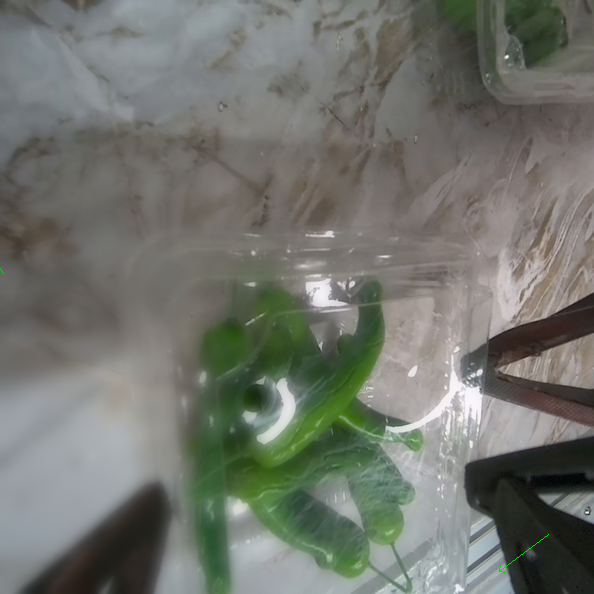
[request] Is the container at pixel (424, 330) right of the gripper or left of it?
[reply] Right.
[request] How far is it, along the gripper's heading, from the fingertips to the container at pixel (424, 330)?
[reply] 12.1 centimeters.
